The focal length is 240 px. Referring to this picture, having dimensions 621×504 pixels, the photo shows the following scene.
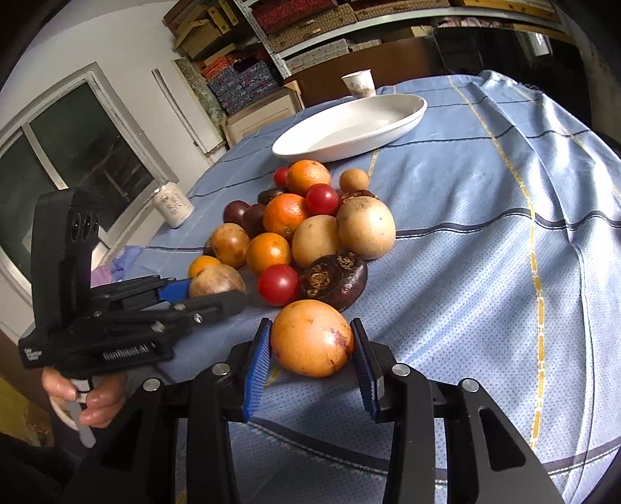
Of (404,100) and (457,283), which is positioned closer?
(457,283)

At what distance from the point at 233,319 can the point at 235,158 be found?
21.77 inches

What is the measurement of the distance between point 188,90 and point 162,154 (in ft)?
1.818

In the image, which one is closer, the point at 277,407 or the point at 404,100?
the point at 277,407

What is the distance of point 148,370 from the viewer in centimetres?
17.2

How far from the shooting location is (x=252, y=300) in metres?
0.190

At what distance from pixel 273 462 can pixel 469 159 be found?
30.0 cm

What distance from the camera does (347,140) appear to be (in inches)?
9.52

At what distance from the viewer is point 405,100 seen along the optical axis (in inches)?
12.48

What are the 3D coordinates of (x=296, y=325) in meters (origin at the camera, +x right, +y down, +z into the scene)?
(-0.007, 0.028, 0.108)

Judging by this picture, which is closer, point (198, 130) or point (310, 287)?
point (310, 287)

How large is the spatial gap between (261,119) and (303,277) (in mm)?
1581

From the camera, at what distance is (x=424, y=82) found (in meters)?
0.441

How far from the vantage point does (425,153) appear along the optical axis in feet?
0.764

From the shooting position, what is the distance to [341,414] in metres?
0.100

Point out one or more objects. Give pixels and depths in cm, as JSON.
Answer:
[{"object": "dark wrinkled fruit", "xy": [336, 277], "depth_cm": 14.9}, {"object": "yellow-orange fruit", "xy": [311, 343], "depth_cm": 10.2}]

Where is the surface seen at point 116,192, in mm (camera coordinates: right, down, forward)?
(-1195, -442, 1046)

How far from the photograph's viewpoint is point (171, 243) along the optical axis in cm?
39.8
